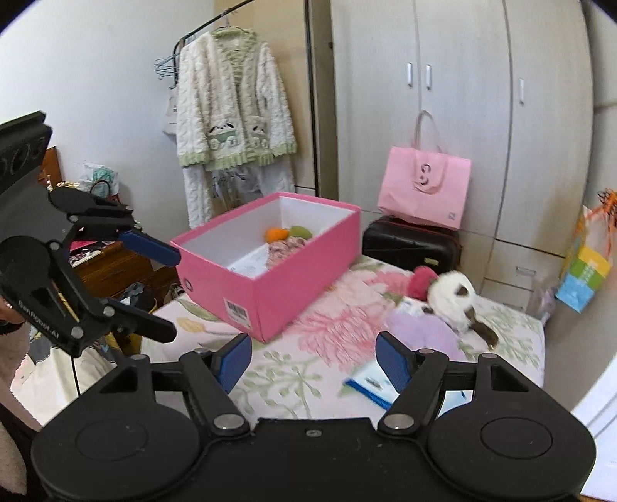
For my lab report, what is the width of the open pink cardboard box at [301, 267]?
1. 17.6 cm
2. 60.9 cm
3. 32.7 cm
3
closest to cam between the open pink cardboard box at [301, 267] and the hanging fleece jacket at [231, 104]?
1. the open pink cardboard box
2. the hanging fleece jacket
1
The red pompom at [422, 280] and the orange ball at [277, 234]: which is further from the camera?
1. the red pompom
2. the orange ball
2
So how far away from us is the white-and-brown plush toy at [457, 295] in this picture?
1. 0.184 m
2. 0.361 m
2
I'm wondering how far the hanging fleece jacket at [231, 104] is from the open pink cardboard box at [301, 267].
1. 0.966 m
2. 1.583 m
1
